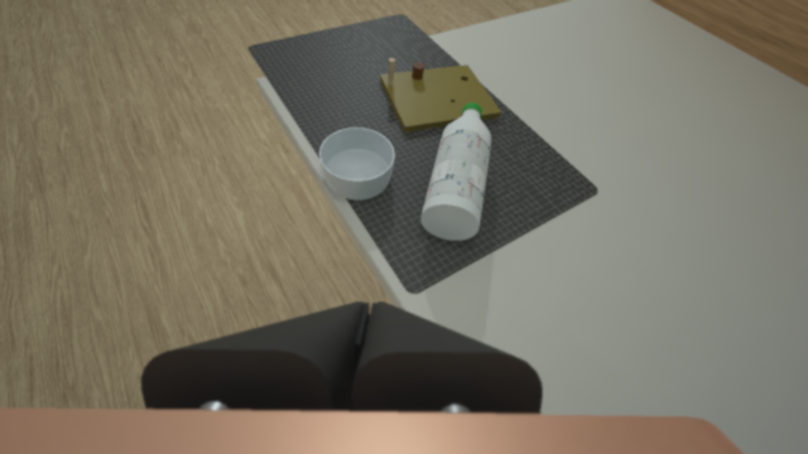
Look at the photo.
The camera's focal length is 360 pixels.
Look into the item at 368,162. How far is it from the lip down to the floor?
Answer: approximately 35 mm
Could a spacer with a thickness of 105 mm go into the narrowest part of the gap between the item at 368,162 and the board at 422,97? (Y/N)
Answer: N
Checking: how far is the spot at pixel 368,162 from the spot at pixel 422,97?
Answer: approximately 167 mm
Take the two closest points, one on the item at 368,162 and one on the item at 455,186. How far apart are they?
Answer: approximately 52 mm
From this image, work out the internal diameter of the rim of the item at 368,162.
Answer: approximately 92 mm
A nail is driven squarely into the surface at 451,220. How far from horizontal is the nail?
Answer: approximately 0 degrees
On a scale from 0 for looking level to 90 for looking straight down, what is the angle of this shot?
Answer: approximately 56 degrees
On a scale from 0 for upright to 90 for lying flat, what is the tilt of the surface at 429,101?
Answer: approximately 90 degrees
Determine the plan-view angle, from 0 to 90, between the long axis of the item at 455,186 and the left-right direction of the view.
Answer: approximately 77 degrees
